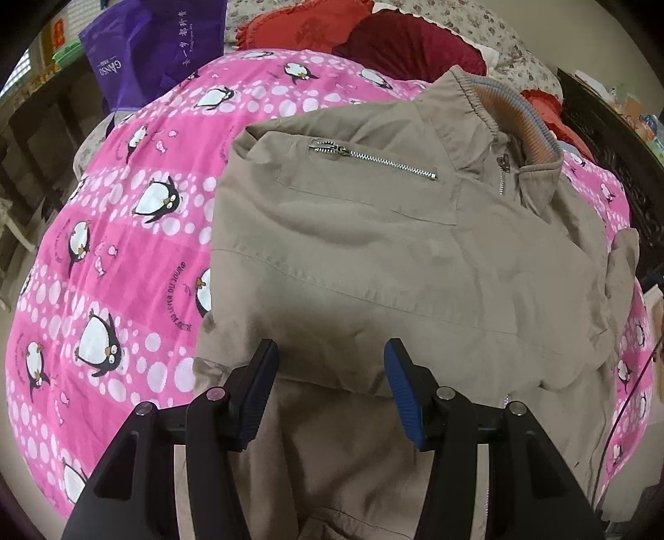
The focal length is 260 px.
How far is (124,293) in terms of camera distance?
15.1 centimetres

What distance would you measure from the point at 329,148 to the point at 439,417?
185 millimetres

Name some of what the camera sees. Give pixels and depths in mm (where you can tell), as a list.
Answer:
- pink penguin-print blanket (103, 258)
- purple bag (145, 50)
- beige zip jacket (373, 249): 167 mm
- floral pillow (518, 54)

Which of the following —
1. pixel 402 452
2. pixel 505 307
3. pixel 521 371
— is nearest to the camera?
pixel 402 452

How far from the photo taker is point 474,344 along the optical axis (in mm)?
144

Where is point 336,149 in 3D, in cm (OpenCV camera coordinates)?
(0.3, -9.9, 17.8)

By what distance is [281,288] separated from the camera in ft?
0.463

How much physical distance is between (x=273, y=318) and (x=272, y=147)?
12.8 centimetres

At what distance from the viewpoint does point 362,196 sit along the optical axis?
0.178m

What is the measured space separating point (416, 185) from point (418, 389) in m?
0.156

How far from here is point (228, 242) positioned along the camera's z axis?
0.508 ft

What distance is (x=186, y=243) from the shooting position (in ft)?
0.576

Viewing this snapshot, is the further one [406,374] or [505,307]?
[505,307]

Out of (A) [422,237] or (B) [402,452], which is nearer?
(B) [402,452]

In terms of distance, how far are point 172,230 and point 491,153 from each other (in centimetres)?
30.1

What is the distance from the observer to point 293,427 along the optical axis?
115 mm

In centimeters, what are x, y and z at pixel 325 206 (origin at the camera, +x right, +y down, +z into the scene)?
(-0.5, -5.0, 17.2)

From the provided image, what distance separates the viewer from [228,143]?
200mm
